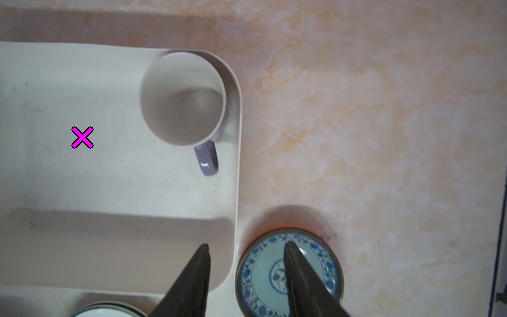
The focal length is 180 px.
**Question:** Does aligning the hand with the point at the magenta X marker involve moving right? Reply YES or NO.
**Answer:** NO

